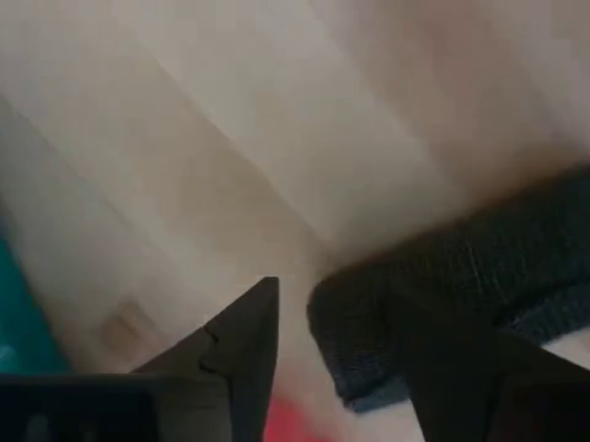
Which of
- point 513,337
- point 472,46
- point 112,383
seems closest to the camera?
point 112,383

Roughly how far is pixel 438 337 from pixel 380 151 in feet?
0.222

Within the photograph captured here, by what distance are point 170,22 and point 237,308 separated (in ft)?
0.293

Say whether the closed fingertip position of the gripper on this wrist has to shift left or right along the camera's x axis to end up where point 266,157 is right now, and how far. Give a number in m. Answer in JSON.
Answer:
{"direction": "left", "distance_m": 0.020}

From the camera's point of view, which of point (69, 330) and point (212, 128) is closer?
point (212, 128)

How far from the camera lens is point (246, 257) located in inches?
5.45

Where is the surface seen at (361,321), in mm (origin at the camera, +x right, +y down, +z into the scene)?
(22, 33, 130)

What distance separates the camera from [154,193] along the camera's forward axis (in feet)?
0.439

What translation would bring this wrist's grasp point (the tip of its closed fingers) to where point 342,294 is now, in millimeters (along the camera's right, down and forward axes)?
(4, 5, 23)

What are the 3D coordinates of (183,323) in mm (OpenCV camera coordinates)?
(-41, 38, 147)

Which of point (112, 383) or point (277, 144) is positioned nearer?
point (112, 383)

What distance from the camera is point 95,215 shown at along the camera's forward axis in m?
0.137

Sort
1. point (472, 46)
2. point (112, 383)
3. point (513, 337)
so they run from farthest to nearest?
point (472, 46)
point (513, 337)
point (112, 383)

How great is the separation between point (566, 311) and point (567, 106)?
63 millimetres

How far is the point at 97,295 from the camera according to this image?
0.476 feet

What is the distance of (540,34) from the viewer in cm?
11.5

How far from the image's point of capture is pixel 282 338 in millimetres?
146

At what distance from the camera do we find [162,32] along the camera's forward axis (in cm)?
12.0

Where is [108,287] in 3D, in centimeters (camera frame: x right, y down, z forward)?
(-6.7, 2.4, 14.4)

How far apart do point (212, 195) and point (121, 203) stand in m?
0.031

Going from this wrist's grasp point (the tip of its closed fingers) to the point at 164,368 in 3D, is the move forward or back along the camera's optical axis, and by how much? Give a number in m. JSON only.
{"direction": "back", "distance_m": 0.050}

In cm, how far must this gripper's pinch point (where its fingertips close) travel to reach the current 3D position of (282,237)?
3.4

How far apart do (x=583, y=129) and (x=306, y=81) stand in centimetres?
8.6

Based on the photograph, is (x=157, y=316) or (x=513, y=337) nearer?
(x=513, y=337)

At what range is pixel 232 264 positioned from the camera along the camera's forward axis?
0.139 m

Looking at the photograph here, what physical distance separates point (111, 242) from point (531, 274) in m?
0.139

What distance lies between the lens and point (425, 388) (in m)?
0.082
